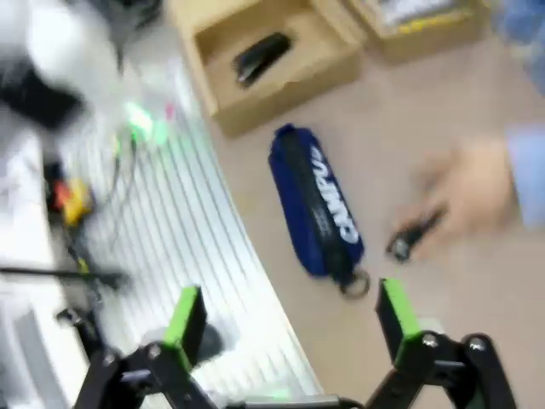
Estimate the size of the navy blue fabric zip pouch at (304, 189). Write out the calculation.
Physical span ≈ 25.8 cm
Edges: (279, 128), (350, 297)
Span in the image = √((350 − 279)² + (297 − 128)²) = 183 px
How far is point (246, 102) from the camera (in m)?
0.431
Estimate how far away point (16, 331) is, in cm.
62.1
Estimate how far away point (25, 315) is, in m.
0.620
